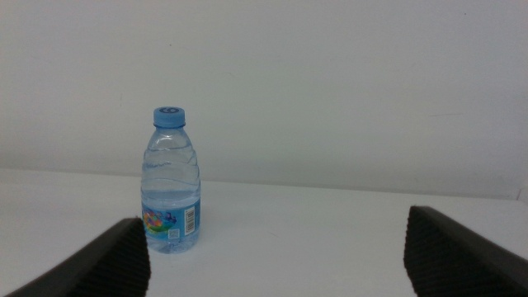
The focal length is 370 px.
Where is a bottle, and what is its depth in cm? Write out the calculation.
Location: (171, 172)
Edge pixels: (170, 106), (170, 252)
Size in the image = 252 - 106 = 146 px
Real size ≈ 16.7 cm
Distance = focal length × real size / size in the image = 370 × 16.7 / 146 = 42.3 cm
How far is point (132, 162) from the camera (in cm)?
67.6
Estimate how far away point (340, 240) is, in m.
0.497
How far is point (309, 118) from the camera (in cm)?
64.6
